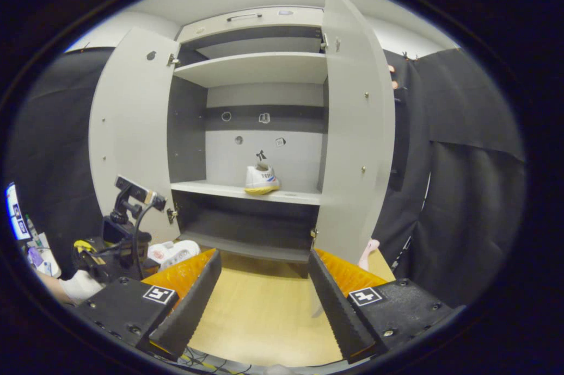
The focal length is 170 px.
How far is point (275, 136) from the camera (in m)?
0.674
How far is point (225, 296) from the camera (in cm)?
42.2
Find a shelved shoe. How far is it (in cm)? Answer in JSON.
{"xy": [262, 180], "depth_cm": 44.2}
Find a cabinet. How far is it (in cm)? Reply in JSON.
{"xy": [252, 67], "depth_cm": 43.5}
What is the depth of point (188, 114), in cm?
55.4
